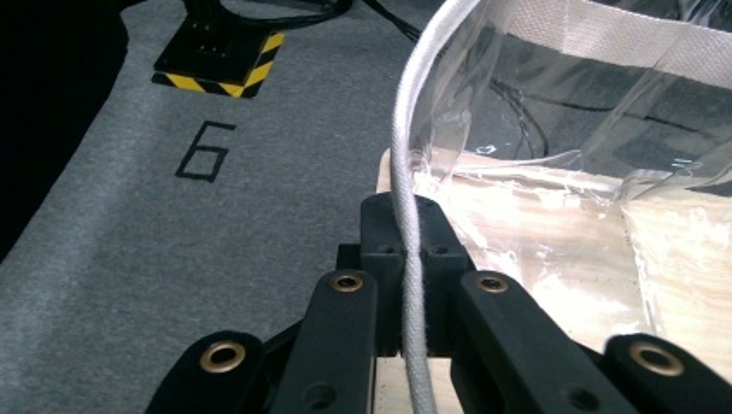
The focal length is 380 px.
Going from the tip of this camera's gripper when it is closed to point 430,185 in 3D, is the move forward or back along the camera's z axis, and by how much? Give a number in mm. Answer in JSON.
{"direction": "forward", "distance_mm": 199}

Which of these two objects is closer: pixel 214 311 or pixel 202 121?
pixel 214 311

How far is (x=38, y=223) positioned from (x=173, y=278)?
1.249 feet

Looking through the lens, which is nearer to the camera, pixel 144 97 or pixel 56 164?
pixel 56 164

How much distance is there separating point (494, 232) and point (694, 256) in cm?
16.8

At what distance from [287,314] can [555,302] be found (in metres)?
0.686

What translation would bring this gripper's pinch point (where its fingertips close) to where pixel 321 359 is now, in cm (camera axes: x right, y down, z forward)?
(-1.6, 1.6, -5.7)

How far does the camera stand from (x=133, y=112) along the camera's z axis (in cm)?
111.9

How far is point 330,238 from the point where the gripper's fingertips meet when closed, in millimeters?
858

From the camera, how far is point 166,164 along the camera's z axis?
103.6cm

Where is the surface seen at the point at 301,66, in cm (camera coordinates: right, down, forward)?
(-22.1, -48.3, 127.9)

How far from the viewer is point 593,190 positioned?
1.078ft

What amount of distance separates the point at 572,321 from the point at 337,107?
40.83 inches

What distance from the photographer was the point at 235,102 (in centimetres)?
117.4

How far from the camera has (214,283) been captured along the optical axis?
0.879 meters

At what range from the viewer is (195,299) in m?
0.858

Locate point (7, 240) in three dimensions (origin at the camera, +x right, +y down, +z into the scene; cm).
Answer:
(-83.0, 7.7, 86.3)

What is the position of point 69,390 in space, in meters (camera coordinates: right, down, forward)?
(-0.596, 0.370, 0.749)

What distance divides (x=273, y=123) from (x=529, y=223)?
97.3 centimetres

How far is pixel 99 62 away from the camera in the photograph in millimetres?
953

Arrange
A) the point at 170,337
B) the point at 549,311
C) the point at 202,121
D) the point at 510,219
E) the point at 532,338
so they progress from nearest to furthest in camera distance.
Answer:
1. the point at 532,338
2. the point at 549,311
3. the point at 510,219
4. the point at 170,337
5. the point at 202,121

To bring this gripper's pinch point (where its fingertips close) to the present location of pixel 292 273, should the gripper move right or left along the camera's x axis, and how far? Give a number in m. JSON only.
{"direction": "left", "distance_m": 0.187}

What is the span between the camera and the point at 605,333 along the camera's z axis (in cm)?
26.6

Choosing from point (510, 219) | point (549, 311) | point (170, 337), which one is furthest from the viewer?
point (170, 337)

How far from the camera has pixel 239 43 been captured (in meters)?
1.294

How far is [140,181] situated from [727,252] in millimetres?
1146

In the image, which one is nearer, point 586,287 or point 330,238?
point 586,287
